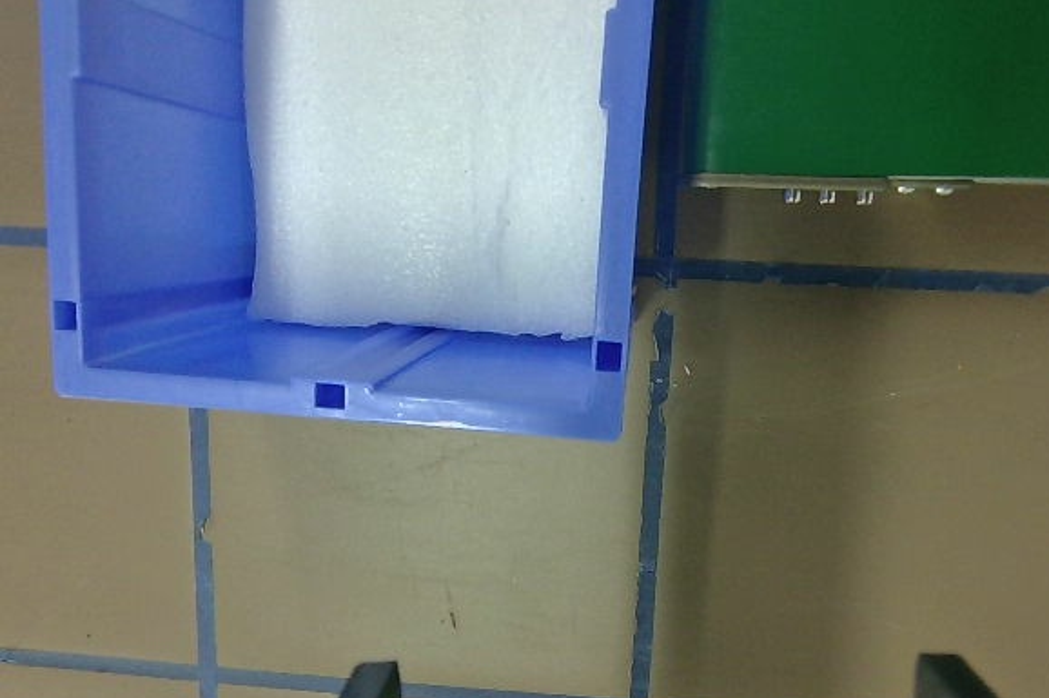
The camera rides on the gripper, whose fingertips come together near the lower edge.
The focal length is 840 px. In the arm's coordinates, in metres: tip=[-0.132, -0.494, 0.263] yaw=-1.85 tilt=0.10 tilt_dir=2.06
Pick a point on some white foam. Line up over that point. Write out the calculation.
White foam: pixel (425, 118)
Going straight down, the gripper lands at: (649, 400)
Gap right in the picture ≈ -0.103 m
Gap up in the picture ≈ 0.134 m
Picture right, in the arm's axes = (cos(yaw), sin(yaw)) = (cos(-1.85), sin(-1.85)) = (-0.276, -0.961)
Picture up, in the arm's axes = (-sin(yaw), cos(yaw)) = (0.961, -0.276)
Move = gap right × picture right + gap up × picture up = -0.103 × (-0.276, -0.961) + 0.134 × (0.961, -0.276) = (0.157, 0.062) m
Target = tip + move = (-0.132, -0.494) + (0.157, 0.062) = (0.025, -0.432) m
Distance to move = √(0.157² + 0.062²) = 0.169 m
Already lined up (within 0.02 m)? 0.169 ≥ 0.02, so no
